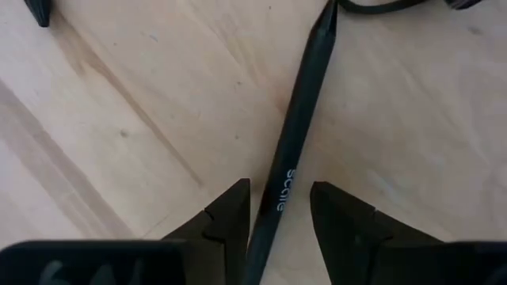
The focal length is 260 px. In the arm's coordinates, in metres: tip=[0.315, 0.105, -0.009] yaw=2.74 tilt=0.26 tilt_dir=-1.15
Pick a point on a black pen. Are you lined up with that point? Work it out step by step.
Black pen: pixel (300, 127)
Where the gripper would land: (280, 186)
Error right in the image ~ 0.007 m
Error up in the image ~ 0.026 m
Image right, in the arm's axes = (cos(yaw), sin(yaw)) = (cos(2.74), sin(2.74)) = (-0.920, 0.391)
Image up, in the arm's axes = (-sin(yaw), cos(yaw)) = (-0.391, -0.920)
Move = error right * image right + error up * image up = 0.007 * (-0.920, 0.391) + 0.026 * (-0.391, -0.920) = (-0.017, -0.021) m
Goal = tip + move = (0.315, 0.105) + (-0.017, -0.021) = (0.298, 0.084) m
Length of the move = sqrt((-0.017)**2 + (-0.021)**2) = 0.027 m
Lined up (within 0.02 m)? 0.027 >= 0.02, so no
